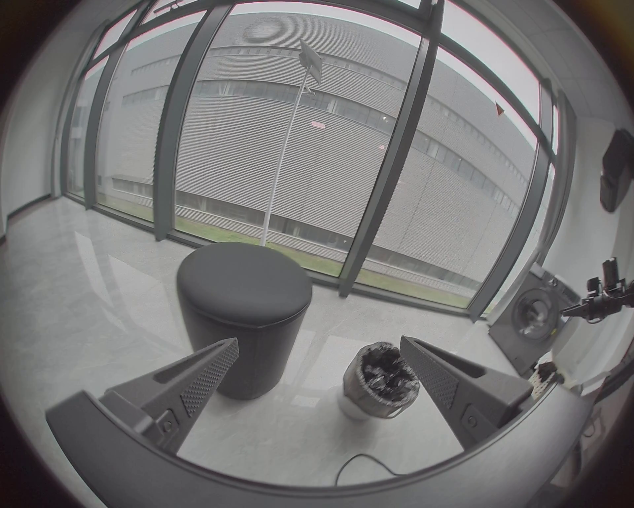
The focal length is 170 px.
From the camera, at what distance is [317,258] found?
4.012 feet

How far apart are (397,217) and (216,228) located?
127.8cm

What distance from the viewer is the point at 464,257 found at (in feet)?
3.772

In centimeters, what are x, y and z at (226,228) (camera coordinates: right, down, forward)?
(-65.4, -19.5, 113.8)

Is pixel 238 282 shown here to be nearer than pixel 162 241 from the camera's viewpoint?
Yes

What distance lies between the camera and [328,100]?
0.773 metres

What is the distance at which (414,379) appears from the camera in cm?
43.8

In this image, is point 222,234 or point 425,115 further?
point 222,234

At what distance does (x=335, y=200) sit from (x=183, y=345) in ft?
3.594

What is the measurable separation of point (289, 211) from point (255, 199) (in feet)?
0.804

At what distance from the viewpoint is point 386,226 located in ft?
3.534

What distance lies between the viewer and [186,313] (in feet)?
0.896

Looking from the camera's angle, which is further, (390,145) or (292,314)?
(390,145)

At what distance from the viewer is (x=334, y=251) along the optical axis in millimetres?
1195

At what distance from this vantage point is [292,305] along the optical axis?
340mm

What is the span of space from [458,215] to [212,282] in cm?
147.4

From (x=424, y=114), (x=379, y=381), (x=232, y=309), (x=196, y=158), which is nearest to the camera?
(x=232, y=309)

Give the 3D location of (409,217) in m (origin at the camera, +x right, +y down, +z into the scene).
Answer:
(0.626, -0.249, 1.040)

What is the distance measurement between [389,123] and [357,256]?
0.853 meters

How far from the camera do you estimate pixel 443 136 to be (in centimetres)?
79.2

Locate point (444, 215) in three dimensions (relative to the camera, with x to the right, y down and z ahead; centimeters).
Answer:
(90.7, -27.8, 101.4)

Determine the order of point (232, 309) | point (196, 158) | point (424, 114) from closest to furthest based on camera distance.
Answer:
point (232, 309)
point (424, 114)
point (196, 158)

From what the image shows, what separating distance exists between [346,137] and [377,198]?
1.341ft
